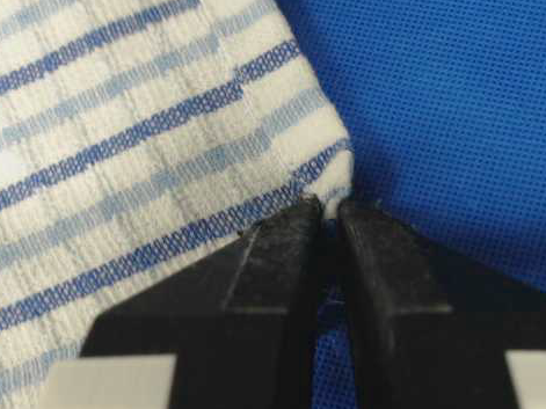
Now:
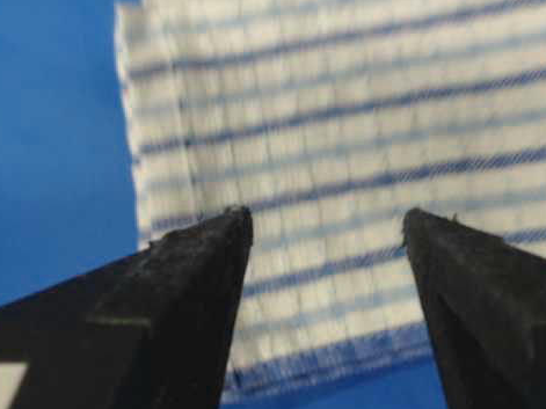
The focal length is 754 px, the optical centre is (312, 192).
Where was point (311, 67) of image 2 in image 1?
out of view
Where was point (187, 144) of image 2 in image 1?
out of view
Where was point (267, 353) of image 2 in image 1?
out of view
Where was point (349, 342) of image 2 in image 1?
out of view
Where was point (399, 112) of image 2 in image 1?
out of view
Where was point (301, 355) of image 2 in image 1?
out of view
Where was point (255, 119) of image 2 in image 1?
out of view
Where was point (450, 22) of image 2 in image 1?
out of view
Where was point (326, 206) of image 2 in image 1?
out of view
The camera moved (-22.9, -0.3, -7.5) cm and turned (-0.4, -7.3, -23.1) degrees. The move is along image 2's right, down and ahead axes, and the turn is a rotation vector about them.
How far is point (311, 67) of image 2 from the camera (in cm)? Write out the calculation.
In image 1: out of view, so can't triangulate
Estimated depth ≈ 26.8 cm
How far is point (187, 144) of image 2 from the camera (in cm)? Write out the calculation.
In image 1: out of view, so can't triangulate
Estimated depth ≈ 26.4 cm
